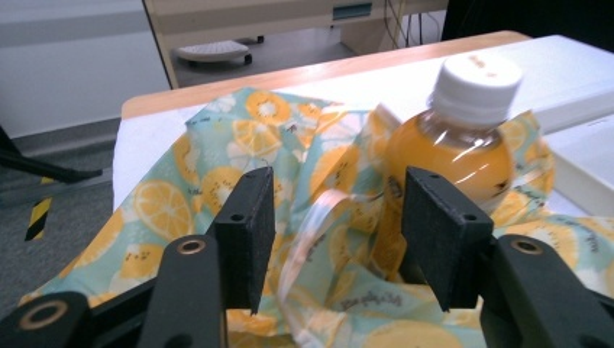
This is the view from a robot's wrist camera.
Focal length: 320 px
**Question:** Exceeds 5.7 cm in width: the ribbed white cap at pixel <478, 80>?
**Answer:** nope

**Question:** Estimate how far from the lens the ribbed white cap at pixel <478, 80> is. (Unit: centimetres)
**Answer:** 11.6 cm

